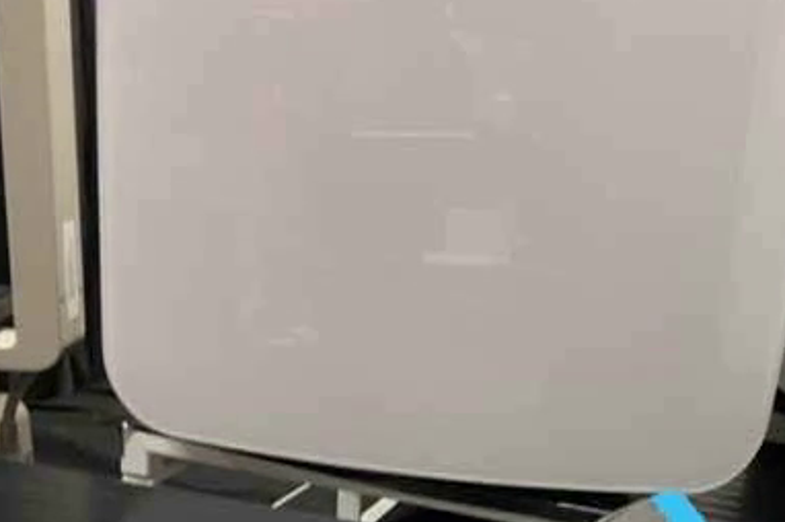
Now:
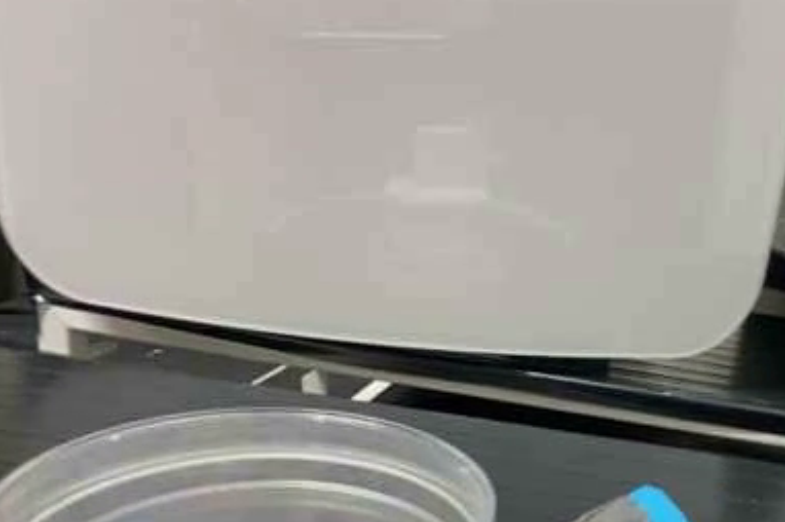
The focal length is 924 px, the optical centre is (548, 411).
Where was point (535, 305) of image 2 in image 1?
[566, 446]
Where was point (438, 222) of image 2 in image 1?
[484, 373]
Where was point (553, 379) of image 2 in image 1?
[580, 509]
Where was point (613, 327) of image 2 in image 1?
[635, 467]
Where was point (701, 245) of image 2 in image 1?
[713, 399]
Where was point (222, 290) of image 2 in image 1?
[292, 426]
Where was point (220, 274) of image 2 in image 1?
[292, 412]
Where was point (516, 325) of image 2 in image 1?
[549, 463]
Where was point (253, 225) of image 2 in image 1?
[323, 371]
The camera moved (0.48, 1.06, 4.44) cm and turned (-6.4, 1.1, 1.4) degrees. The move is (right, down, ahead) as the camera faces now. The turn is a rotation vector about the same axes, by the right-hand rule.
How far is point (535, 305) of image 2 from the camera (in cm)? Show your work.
In image 1: (566, 446)
Lens distortion: small
Corrected for the turn = (566, 446) rotated by (6.4, -1.1, -1.4) degrees = (548, 342)
Disparity in y = 342 - 305 = 37 px
Pixels from centre = 342 - 411 = -69 px
Depth = (focal length * move down - pixels from centre * move ahead) / disparity = (924 * 1.06 - (-69) * 4.44) / 37 = (979.44 - (-306.36)) / 37 = 1285.8 / 37 = 34.8 cm
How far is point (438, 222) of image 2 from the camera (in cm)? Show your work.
In image 1: (484, 373)
Lens distortion: small
Corrected for the turn = (484, 373) rotated by (6.4, -1.1, -1.4) degrees = (463, 270)
Disparity in y = 270 - 222 = 48 px
Pixels from centre = 270 - 411 = -141 px
Depth = (focal length * move down - pixels from centre * move ahead) / disparity = (924 * 1.06 - (-141) * 4.44) / 48 = (979.44 - (-626.04)) / 48 = 1605.48 / 48 = 33.4 cm
